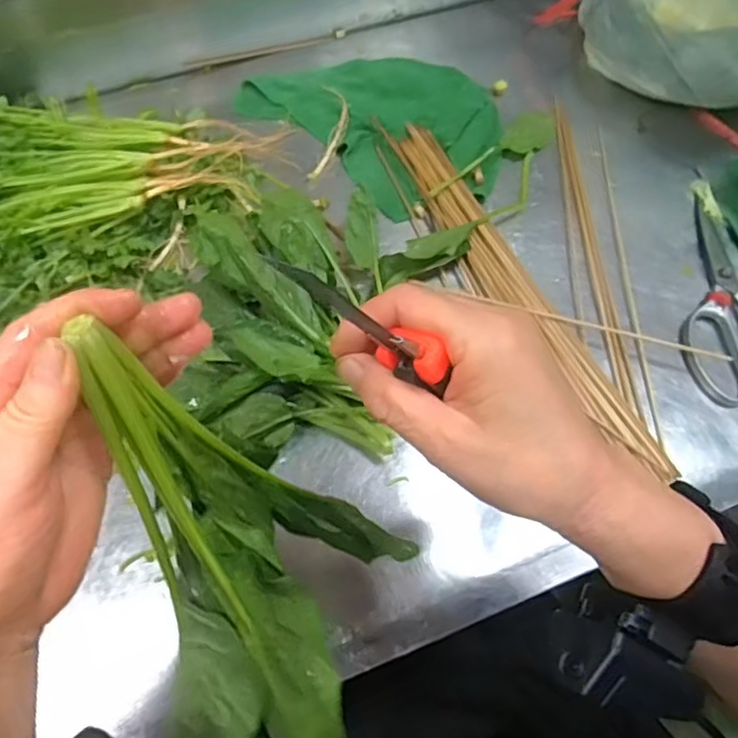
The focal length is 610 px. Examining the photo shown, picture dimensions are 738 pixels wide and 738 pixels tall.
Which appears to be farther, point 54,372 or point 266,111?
point 266,111

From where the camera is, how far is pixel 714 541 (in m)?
0.24

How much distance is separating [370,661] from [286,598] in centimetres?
13.4

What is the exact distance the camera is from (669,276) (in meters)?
0.54

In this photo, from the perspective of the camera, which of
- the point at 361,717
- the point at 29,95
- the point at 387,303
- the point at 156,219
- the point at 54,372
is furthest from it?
the point at 29,95

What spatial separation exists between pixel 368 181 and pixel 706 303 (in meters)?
0.32

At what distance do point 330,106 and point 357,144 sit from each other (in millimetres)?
53

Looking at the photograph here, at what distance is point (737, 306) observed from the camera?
0.52m

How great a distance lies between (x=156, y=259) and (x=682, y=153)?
0.53m

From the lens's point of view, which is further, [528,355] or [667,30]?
[667,30]

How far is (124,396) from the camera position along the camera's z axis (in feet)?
0.78

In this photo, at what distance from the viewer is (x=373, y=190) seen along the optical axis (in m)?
0.57

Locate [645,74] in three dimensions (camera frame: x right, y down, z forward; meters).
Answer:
(0.286, -0.305, 0.612)

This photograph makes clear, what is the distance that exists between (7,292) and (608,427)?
19.71 inches

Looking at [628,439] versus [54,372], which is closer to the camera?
[54,372]

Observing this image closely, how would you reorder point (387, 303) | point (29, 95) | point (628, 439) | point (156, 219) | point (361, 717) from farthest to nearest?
point (29, 95)
point (156, 219)
point (628, 439)
point (361, 717)
point (387, 303)

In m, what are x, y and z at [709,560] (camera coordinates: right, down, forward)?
(0.132, 0.074, 0.240)

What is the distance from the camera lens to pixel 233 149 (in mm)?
560

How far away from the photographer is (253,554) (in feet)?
0.95

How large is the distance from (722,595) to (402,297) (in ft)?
0.56

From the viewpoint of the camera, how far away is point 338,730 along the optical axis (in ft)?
0.98

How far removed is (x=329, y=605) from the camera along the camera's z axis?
0.41 meters

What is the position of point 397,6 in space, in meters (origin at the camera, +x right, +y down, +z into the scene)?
(0.033, -0.412, 0.671)
